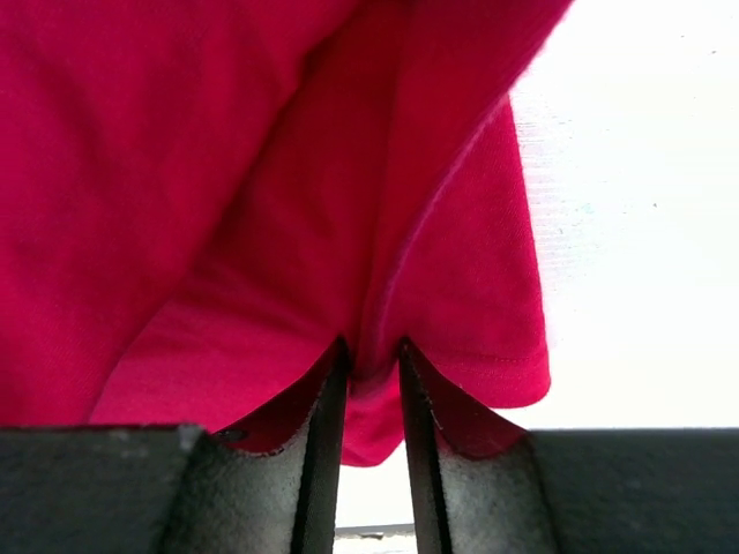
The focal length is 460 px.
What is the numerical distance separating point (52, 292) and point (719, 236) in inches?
6.81

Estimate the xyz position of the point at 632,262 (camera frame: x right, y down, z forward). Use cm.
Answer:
(6.8, -0.6, 12.2)

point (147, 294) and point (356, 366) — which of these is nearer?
point (147, 294)

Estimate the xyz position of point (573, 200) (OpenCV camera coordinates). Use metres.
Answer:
(0.045, -0.019, 0.104)

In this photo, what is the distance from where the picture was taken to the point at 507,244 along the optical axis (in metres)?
0.110

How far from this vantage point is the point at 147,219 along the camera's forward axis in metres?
0.105

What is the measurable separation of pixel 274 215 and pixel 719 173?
102 mm

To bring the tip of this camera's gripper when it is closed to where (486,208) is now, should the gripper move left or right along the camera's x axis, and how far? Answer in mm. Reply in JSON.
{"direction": "right", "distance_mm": 26}

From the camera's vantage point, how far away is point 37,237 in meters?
0.106

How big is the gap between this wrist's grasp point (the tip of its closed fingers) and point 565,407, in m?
0.097

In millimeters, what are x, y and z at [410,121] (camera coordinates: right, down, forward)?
(6, -32, 88)

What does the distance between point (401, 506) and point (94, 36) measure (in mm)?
302

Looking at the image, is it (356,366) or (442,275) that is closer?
(442,275)

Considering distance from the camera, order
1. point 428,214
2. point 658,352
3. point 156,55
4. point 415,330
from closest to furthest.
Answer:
point 156,55
point 428,214
point 415,330
point 658,352

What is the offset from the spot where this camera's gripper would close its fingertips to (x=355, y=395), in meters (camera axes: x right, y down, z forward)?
(-0.007, 0.019, 0.003)

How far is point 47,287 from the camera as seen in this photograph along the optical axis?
11.5 cm

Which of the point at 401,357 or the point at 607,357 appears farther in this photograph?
the point at 607,357

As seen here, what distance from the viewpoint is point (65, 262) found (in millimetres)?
111

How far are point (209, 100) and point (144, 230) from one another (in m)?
0.038

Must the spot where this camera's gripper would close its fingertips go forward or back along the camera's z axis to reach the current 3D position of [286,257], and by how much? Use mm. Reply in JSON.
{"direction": "back", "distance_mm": 34}

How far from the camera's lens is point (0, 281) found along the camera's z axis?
111 millimetres

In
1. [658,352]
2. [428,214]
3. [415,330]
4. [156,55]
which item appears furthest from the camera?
[658,352]

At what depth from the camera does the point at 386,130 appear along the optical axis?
0.092m

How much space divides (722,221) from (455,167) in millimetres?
72

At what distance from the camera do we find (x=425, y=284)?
121mm

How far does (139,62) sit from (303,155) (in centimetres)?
3.4

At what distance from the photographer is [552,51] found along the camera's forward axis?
7.8 cm
